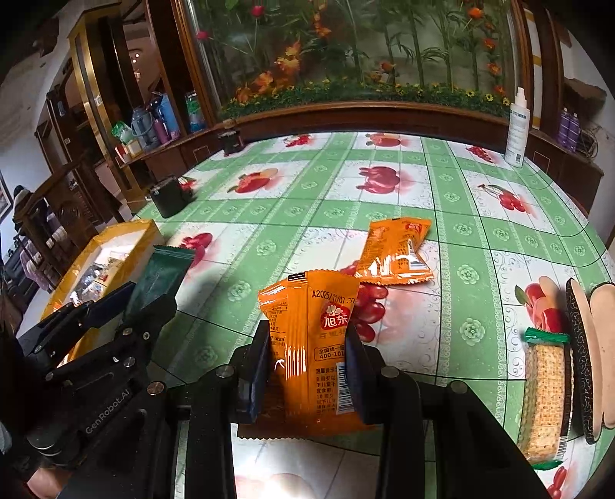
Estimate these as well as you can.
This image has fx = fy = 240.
[INFO] extra camera distance the tablecloth at (461,230) compared to the point at (136,316): 0.096 metres
[INFO] dist the orange packet at (311,346) to the tablecloth at (461,230): 0.218 metres
[INFO] 3D distance between the point at (213,164) and the point at (136,316): 0.505 metres
